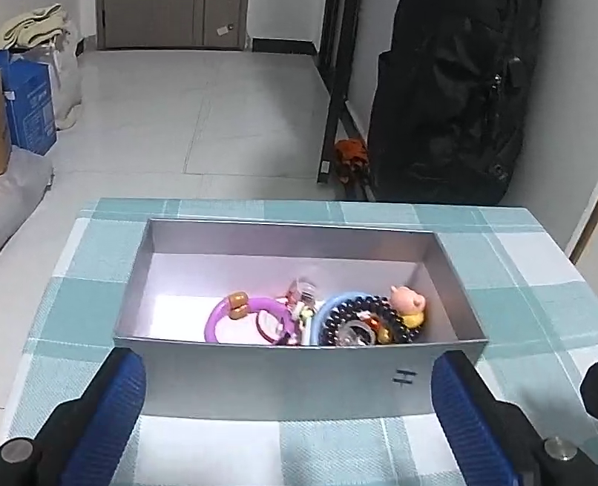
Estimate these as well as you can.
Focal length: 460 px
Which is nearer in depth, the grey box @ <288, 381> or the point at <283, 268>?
the grey box @ <288, 381>
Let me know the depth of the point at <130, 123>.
approx. 150 cm
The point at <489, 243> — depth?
approx. 39 cm
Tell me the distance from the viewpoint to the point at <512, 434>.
approx. 8 cm
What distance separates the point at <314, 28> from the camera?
approx. 236 cm
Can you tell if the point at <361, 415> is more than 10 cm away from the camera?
yes
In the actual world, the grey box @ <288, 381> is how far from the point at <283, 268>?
approx. 9 cm
